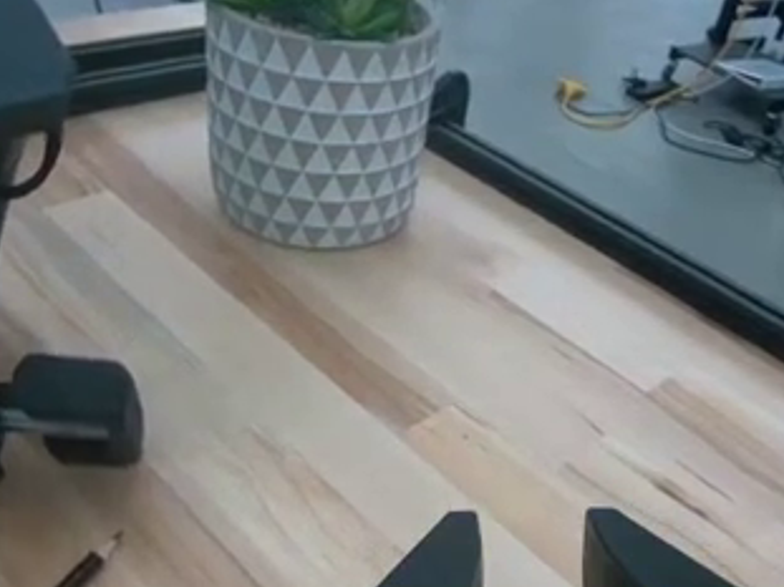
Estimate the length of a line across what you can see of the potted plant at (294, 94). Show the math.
Actual span ≈ 12.6 cm
Opposite edges: (207, 94), (429, 94)
Span in pixels = 429 - 207 = 222 px
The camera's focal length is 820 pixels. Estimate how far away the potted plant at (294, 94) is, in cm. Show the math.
Distance = focal length · actual span / span in pixels = 820 · 12.6 / 222 = 46.5 cm
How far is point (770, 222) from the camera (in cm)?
261.7
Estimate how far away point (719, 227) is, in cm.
253.3
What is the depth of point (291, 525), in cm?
34.3
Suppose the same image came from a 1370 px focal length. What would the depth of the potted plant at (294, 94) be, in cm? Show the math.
Distance = focal length · actual span / span in pixels = 1370 · 12.6 / 222 = 77.8 cm
